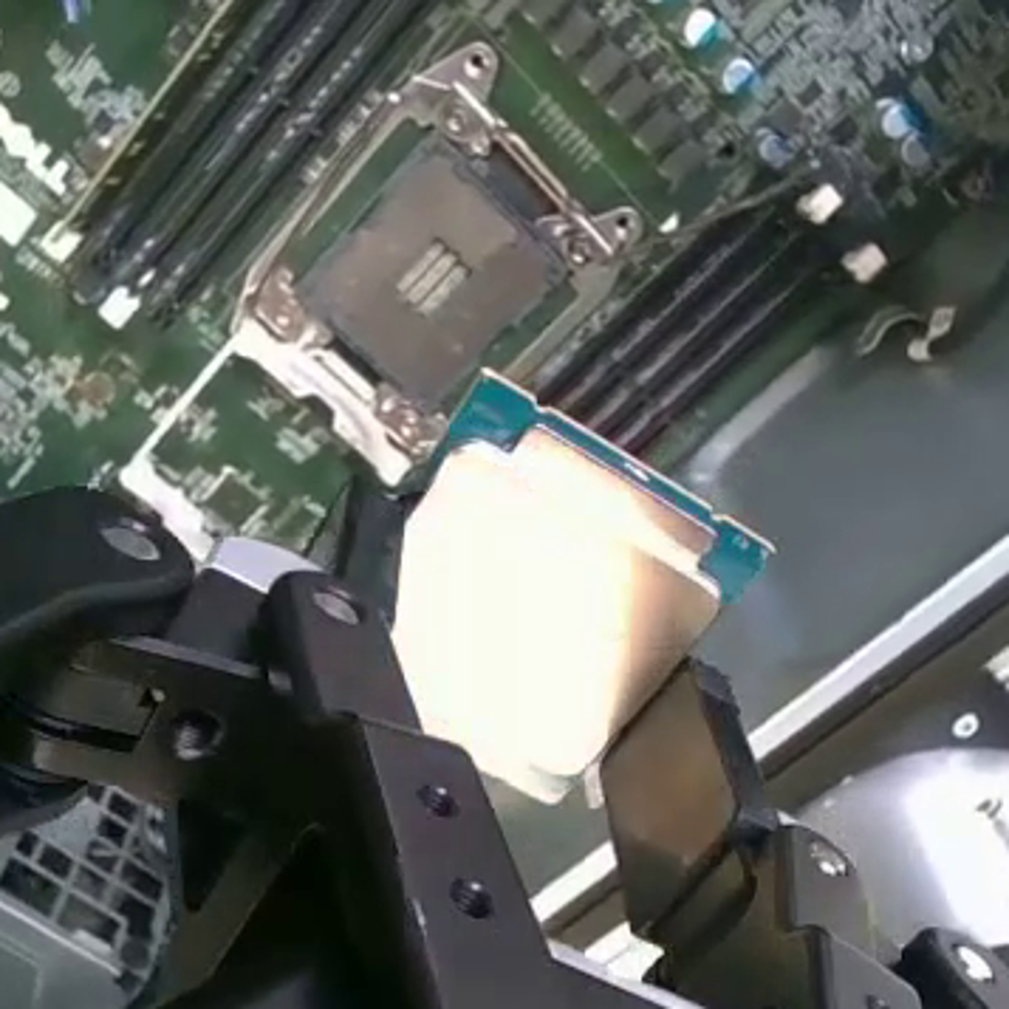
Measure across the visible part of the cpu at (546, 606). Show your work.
Real size ≈ 4.0 cm
Endpoints: (407, 520), (661, 678)
Size in pixels = sqrt((661 - 407)^2 + (678 - 520)^2) = 299 px
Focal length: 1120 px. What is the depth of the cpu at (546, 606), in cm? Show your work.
Distance from the camera = focal length * real size / size in pixels = 1120 * 4.0 / 299 = 15.0 cm
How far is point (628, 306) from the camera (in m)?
0.317
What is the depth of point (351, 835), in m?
0.085
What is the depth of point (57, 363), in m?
0.326
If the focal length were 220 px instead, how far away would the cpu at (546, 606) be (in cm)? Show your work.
Distance from the camera = focal length * real size / size in pixels = 220 * 4.0 / 299 = 2.9 cm
